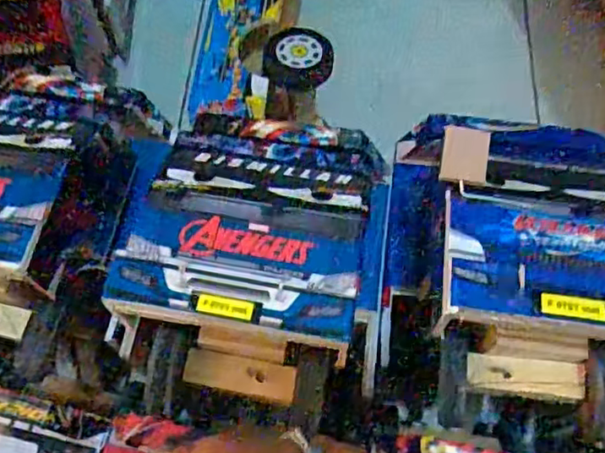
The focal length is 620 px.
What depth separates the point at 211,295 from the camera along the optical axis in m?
0.239

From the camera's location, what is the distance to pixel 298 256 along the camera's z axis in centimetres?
25.4

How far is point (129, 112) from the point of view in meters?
0.341

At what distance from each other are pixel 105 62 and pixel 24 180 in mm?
389

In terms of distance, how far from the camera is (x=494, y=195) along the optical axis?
0.881ft

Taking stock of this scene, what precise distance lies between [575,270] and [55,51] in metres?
0.458

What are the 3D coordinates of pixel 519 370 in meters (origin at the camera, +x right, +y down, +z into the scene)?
(0.101, 0.067, 0.287)

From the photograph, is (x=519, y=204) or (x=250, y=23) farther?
(x=250, y=23)

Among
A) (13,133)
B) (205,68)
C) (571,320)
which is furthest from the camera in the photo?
(205,68)

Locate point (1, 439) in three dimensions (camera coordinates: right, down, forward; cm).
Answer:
(-15.9, 11.2, 32.4)

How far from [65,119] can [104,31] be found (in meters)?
0.354

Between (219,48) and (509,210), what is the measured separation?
0.339 m

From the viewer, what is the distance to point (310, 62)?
1.755 feet

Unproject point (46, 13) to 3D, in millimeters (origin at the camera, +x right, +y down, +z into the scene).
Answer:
(-211, -176, 507)

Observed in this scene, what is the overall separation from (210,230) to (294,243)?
36 millimetres

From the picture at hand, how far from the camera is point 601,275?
24.9 centimetres

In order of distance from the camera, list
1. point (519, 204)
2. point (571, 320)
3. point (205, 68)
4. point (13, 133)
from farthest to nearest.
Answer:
1. point (205, 68)
2. point (13, 133)
3. point (519, 204)
4. point (571, 320)

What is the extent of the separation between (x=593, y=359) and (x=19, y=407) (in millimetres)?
260

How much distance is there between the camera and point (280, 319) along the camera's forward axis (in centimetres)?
23.7

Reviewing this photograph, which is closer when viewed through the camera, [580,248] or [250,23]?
[580,248]

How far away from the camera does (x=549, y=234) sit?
25.8 cm

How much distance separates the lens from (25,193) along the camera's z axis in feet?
0.890

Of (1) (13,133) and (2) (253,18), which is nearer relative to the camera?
(1) (13,133)
